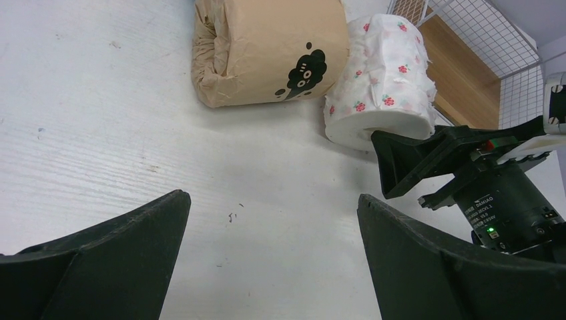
(1) Looking at this photo, is point column 326, row 269 or point column 70, row 263 farther from where the picture was taken?
[A] point column 70, row 263 [B] point column 326, row 269
Solution: [B]
(2) What is the true 3D distance from point column 326, row 269 to point column 246, row 129?
[A] 8.6 cm [B] 17.3 cm
Solution: [B]
(3) Check whether the distance from the camera to point column 342, row 255 exceeds 20 cm.
[A] No [B] Yes
Solution: [B]
